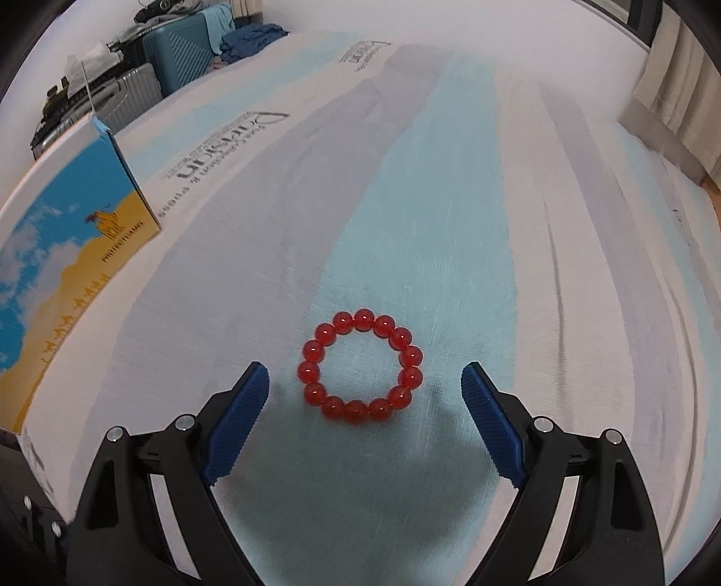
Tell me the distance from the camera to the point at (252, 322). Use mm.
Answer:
The point at (252, 322) is at a depth of 175 mm.
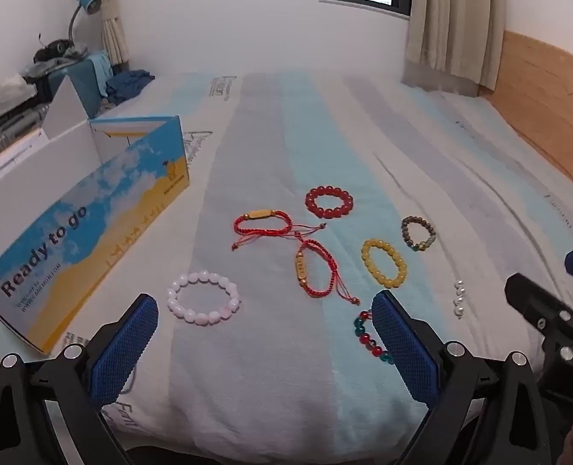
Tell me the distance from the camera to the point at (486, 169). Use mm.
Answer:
The point at (486, 169) is at a depth of 573 mm.
